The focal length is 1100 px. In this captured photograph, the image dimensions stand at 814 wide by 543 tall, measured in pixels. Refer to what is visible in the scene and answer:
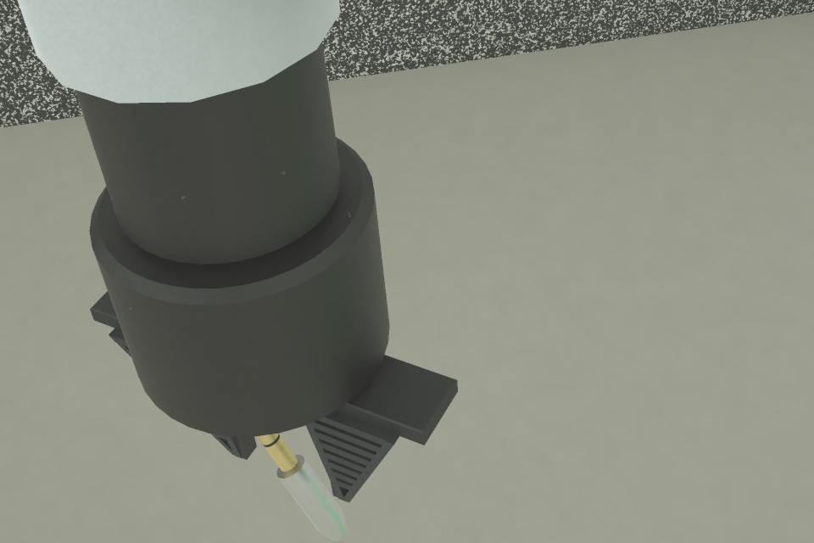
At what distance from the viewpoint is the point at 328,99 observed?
0.265m

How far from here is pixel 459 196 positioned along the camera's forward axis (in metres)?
2.178

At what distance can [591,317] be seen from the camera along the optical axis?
190.8cm

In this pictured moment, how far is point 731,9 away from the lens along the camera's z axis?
2.664 meters

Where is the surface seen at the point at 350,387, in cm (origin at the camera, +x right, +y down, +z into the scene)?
(-1.5, 3.2, 30.2)

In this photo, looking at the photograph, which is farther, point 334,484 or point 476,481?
point 476,481

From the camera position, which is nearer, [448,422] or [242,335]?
[242,335]

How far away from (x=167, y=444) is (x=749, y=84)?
1540 millimetres

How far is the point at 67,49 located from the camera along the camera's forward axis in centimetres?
22.4

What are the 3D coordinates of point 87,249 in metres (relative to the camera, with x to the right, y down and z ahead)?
(-0.600, -0.042, 2.073)

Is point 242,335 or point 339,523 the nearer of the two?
point 242,335

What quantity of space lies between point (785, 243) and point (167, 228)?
1.949 meters

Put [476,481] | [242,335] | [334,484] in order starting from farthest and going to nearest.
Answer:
[476,481] > [334,484] > [242,335]

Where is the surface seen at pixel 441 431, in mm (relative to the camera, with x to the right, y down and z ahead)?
(54, 249, 1718)

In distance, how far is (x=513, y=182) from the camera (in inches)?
86.99

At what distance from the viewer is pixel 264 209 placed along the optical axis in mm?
257

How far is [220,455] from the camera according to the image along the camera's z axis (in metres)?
1.689

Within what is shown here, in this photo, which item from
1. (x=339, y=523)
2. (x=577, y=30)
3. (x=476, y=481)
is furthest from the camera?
(x=577, y=30)

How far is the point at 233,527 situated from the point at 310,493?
1272mm

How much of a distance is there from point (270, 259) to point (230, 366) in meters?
0.031

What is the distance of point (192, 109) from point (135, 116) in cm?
1.3

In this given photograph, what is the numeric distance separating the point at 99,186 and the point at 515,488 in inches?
43.17

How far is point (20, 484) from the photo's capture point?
1652 millimetres
